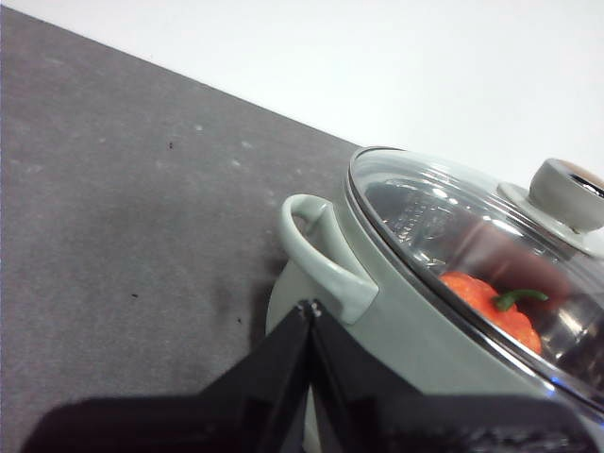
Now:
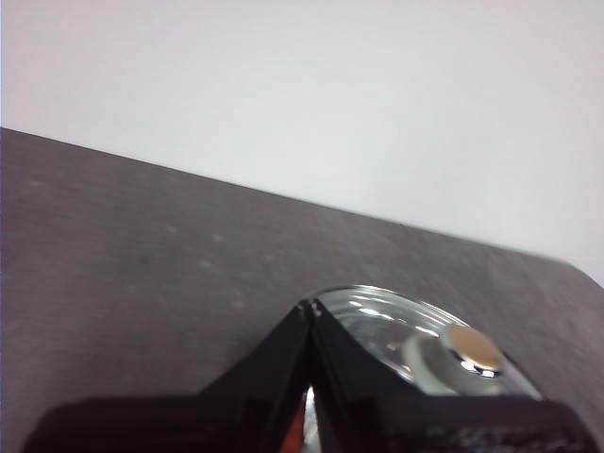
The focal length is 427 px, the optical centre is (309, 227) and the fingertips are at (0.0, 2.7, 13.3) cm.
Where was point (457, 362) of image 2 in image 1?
[580, 186]
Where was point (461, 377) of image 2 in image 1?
[582, 201]
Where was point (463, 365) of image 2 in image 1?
[589, 188]
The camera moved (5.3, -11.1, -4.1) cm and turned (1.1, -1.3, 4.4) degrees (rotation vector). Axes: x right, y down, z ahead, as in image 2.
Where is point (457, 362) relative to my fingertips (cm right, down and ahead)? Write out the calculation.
In image 1: (580, 186)
Lens distortion: small
Corrected for the turn = (580, 186) rotated by (-1.1, 1.3, -4.4) degrees = (589, 172)
Parallax in y = 172 − 362 = -190 px
Pixels from centre = 172 − 227 = -55 px
Depth = (focal length × move down − pixels from centre × move ahead) / parallax = (427 × (-11.1) − (-55) × (-4.1)) / (-190) = (-4739.7 − 225.5) / (-190) = -4965.2 / (-190) = 26.1 cm
Right of the camera = (x − centre x) × depth / focal length = (457 − 309) × 26.1 / 427 = 9.0 cm
Down from the camera = (y − centre y) × depth / focal length = (362 − 227) × 26.1 / 427 = 8.3 cm
Offset = (right, down, depth) − fingertips = (9.0, 8.3, 26.1) − (0.0, 2.7, 13.3) = (9.0, 5.6, 12.8) cm
If I closed now, would that point be between the fingertips? no
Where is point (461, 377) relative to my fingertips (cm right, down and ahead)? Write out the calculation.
In image 1: (582, 201)
Lens distortion: small
Corrected for the turn = (582, 201) rotated by (-1.1, 1.3, -4.4) degrees = (593, 187)
Parallax in y = 187 − 377 = -190 px
Pixels from centre = 187 − 227 = -40 px
Depth = (focal length × move down − pixels from centre × move ahead) / parallax = (427 × (-11.1) − (-40) × (-4.1)) / (-190) = (-4739.7 − 164) / (-190) = -4903.7 / (-190) = 25.8 cm
Right of the camera = (x − centre x) × depth / focal length = (461 − 309) × 25.8 / 427 = 9.2 cm
Down from the camera = (y − centre y) × depth / focal length = (377 − 227) × 25.8 / 427 = 9.1 cm
Offset = (right, down, depth) − fingertips = (9.2, 9.1, 25.8) − (0.0, 2.7, 13.3) = (9.2, 6.4, 12.5) cm
If I closed now, would that point be between the fingertips? no
